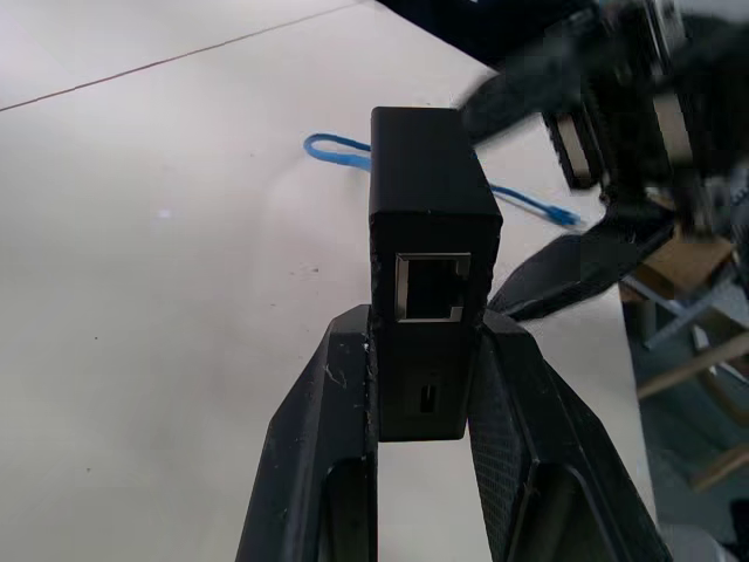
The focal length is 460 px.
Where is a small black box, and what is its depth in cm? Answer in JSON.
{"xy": [435, 219], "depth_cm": 7.3}
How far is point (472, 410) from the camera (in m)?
0.09
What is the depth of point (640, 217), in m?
0.15
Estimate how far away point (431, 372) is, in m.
0.09
